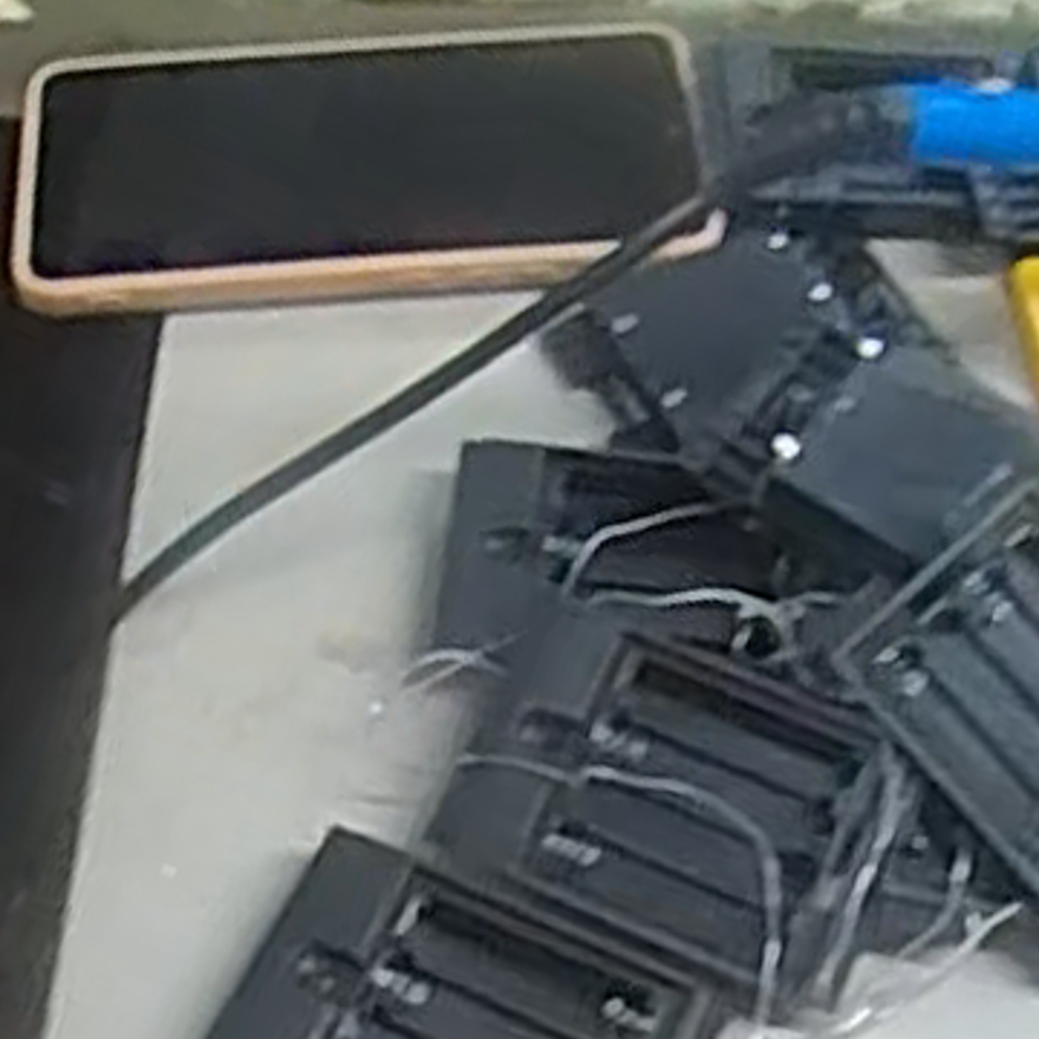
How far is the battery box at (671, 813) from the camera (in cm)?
39.1
